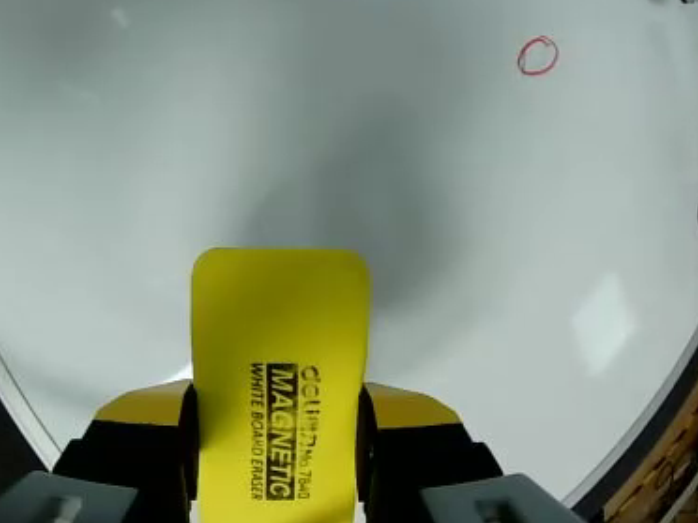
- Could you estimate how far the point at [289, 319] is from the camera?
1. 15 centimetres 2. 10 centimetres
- 2.
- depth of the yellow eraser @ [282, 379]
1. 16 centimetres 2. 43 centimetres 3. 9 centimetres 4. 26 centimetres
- 3.
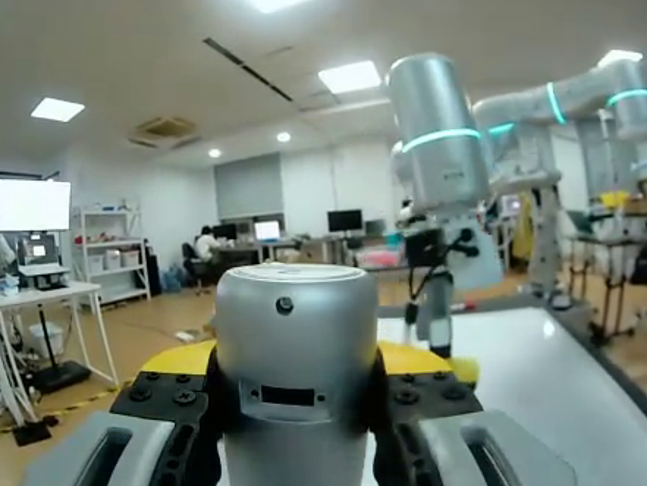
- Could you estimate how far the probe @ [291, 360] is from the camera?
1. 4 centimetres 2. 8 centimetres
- 2.
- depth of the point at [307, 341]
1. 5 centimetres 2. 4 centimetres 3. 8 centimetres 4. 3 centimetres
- 3.
